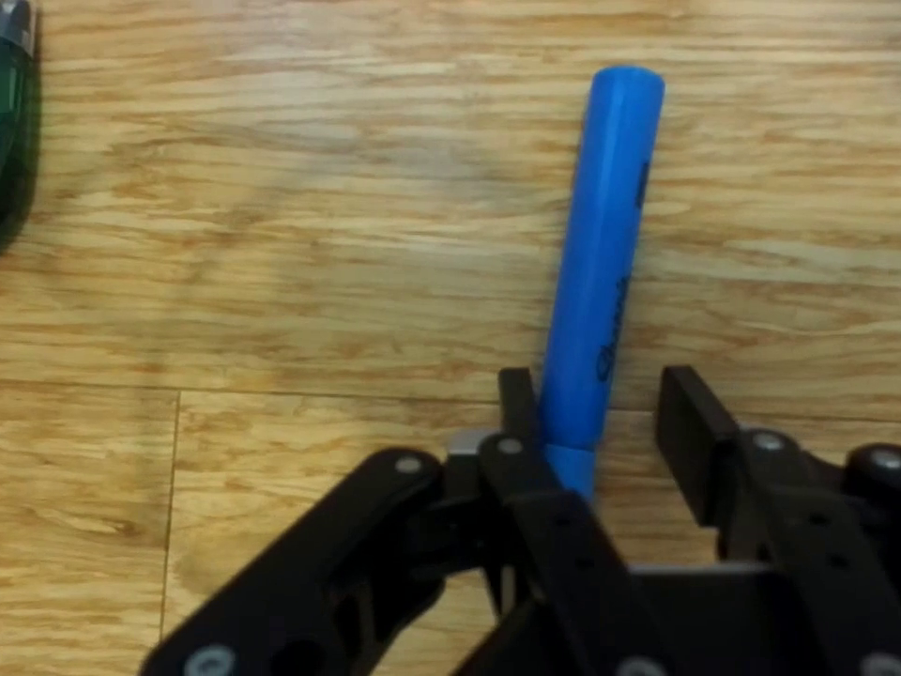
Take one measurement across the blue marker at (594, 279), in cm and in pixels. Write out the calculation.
Real size ≈ 1.6 cm
Opposite edges: (560, 273), (628, 285)
Size in the image = sqrt((628 - 560)^2 + (285 - 273)^2) = 69 px
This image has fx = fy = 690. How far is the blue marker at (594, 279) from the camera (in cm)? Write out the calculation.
Distance = focal length * real size / size in the image = 690 * 1.6 / 69 = 16.0 cm
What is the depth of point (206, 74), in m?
0.197
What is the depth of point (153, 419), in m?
0.190
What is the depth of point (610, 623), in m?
0.076
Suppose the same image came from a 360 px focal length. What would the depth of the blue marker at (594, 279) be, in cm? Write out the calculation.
Distance = focal length * real size / size in the image = 360 * 1.6 / 69 = 8.3 cm
